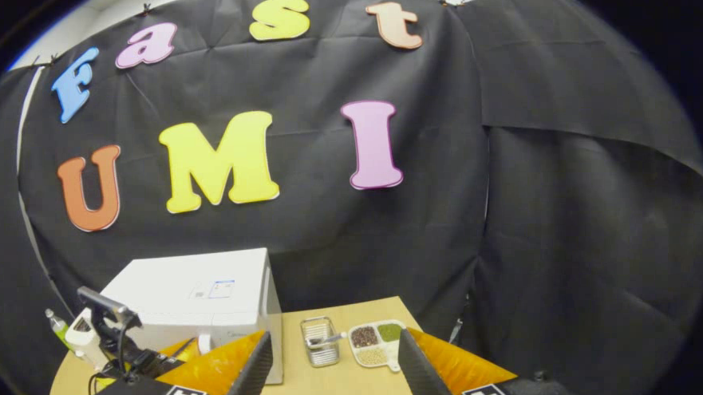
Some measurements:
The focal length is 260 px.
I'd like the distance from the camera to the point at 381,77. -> 73.3 cm
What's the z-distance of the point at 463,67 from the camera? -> 74.8 cm
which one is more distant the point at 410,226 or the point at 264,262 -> the point at 410,226
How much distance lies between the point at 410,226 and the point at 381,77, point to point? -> 56.2 cm
